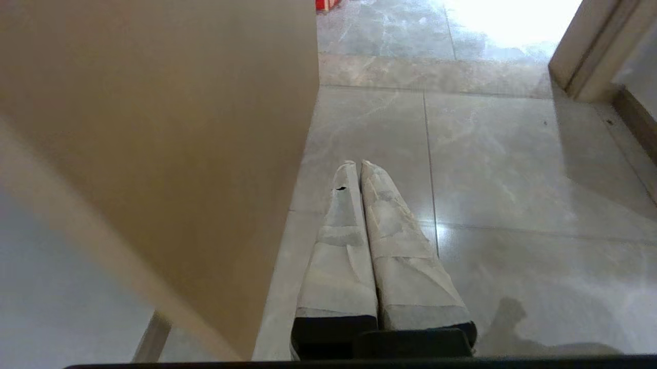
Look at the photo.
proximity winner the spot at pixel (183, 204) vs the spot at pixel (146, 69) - The spot at pixel (146, 69).
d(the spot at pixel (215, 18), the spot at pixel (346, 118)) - 79.7 cm.
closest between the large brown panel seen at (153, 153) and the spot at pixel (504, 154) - The large brown panel seen at (153, 153).
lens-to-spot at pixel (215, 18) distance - 40.7 cm.
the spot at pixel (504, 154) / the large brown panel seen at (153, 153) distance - 103.3 cm.
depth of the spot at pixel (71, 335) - 49.0 cm.
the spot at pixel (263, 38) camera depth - 59.2 cm.
